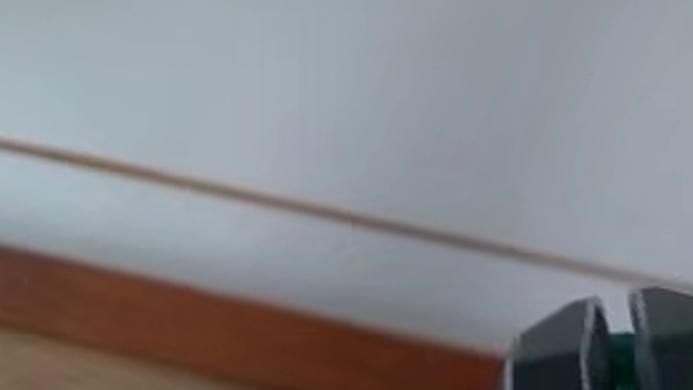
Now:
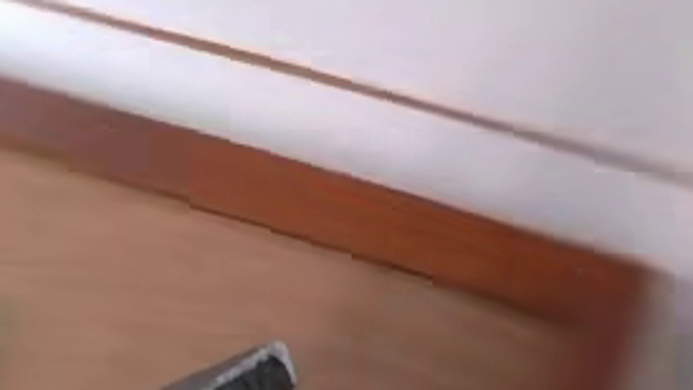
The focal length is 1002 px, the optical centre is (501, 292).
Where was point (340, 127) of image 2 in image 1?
[206, 237]
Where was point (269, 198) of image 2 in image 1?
[138, 326]
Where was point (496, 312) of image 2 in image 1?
out of view
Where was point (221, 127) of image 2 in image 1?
[78, 247]
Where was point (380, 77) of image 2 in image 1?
[244, 178]
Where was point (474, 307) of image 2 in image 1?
out of view
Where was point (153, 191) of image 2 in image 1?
[10, 328]
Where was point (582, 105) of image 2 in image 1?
[455, 193]
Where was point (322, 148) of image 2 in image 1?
[190, 261]
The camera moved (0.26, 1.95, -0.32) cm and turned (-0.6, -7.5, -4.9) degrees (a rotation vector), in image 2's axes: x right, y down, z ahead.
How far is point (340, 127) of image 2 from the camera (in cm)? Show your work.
Match in image 1: (206, 237)
Lens distortion: small
With the camera's turn undone = (206, 237) rotated by (0.6, 7.5, 4.9) degrees = (350, 209)
Parallax in y = 209 - 127 = 82 px
Pixels from centre = 209 - 292 = -83 px
Depth = (focal length * move down - pixels from centre * move ahead) / parallax = (1002 * 1.95 - (-83) * (-0.32)) / 82 = (1953.9 - 26.56) / 82 = 1927.34 / 82 = 23.5 cm
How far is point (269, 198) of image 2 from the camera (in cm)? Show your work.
Match in image 1: (138, 326)
Lens distortion: small
With the camera's turn undone = (138, 326) rotated by (0.6, 7.5, 4.9) degrees = (279, 290)
Parallax in y = 290 - 198 = 92 px
Pixels from centre = 290 - 292 = -2 px
Depth = (focal length * move down - pixels from centre * move ahead) / parallax = (1002 * 1.95 - (-2) * (-0.32)) / 92 = (1953.9 - 0.64) / 92 = 1953.26 / 92 = 21.2 cm
